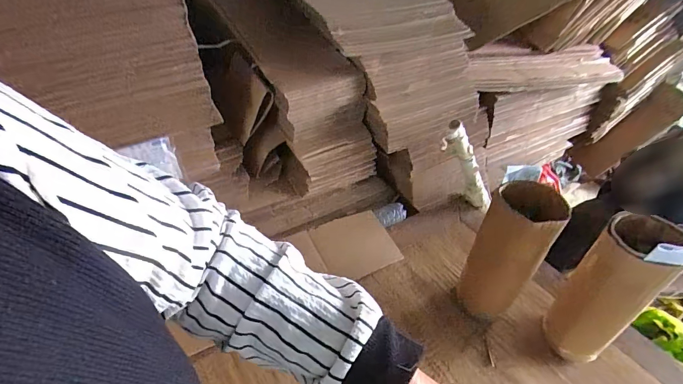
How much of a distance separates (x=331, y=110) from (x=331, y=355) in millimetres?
621

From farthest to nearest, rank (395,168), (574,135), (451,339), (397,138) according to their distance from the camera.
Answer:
(574,135) → (395,168) → (397,138) → (451,339)

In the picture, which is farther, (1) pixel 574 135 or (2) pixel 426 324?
(1) pixel 574 135

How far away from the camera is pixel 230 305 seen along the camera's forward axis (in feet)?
0.962

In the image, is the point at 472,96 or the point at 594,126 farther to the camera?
the point at 594,126

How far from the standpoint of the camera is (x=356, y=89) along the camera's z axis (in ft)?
2.629

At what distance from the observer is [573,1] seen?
0.867 m

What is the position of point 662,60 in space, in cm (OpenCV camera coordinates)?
(98.9, -40.7, 112.6)

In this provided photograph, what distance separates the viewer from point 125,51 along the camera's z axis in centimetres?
62.1

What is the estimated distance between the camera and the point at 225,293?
0.293 metres

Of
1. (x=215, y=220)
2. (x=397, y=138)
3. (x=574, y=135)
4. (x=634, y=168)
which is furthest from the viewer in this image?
(x=574, y=135)

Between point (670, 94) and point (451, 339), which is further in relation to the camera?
point (670, 94)

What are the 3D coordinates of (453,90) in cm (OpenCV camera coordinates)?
(26.5, -24.0, 85.9)

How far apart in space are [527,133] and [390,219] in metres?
0.539

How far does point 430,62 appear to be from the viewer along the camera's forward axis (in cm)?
81.3

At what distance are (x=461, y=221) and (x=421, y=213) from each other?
11.8cm

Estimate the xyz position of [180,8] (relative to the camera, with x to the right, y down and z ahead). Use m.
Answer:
(-0.275, -0.314, 0.623)

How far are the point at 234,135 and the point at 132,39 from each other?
0.325 metres

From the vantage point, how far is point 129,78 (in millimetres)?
654

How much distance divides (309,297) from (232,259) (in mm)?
70

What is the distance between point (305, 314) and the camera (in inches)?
11.53

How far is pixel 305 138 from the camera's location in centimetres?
83.8

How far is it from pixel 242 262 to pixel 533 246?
20.58 inches
